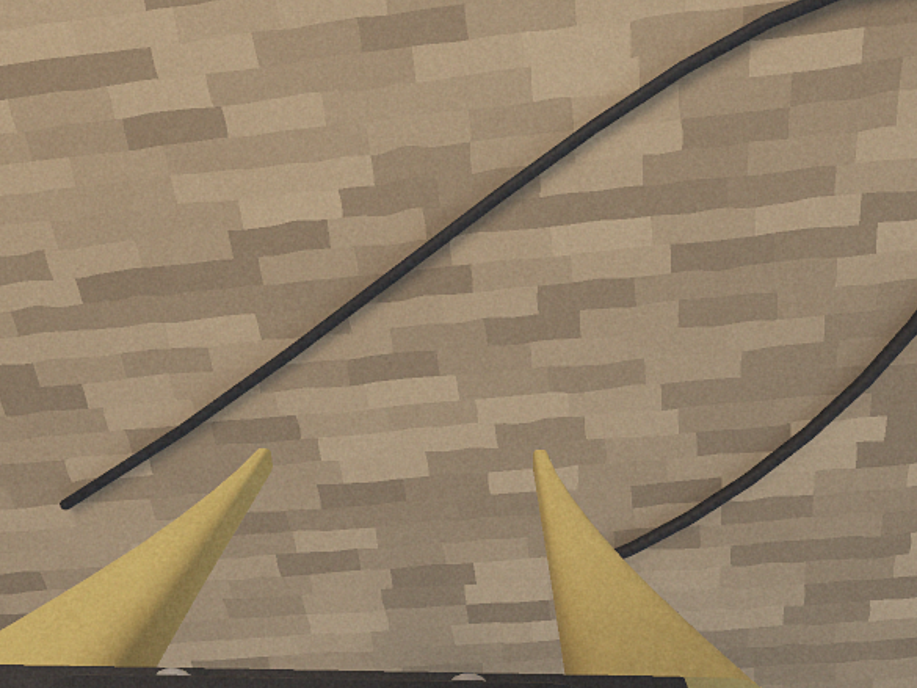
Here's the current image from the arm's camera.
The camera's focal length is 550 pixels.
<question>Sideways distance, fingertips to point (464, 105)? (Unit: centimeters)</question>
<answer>1.2 cm right</answer>
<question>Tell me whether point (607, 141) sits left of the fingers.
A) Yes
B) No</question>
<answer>B) No</answer>
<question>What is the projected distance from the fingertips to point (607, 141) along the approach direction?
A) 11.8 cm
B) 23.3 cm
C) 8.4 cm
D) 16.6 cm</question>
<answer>C) 8.4 cm</answer>
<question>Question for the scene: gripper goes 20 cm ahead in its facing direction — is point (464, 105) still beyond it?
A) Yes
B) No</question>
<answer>B) No</answer>
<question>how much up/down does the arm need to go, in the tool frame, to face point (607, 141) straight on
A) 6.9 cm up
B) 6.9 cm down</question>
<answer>A) 6.9 cm up</answer>
